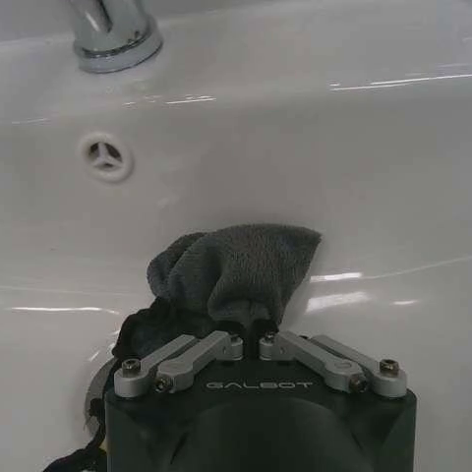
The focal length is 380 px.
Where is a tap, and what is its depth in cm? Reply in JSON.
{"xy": [117, 34], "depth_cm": 20.3}
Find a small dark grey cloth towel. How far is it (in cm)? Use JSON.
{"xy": [239, 274], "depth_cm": 18.0}
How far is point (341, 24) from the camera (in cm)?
20.3
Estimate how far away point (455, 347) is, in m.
0.213
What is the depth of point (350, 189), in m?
0.198
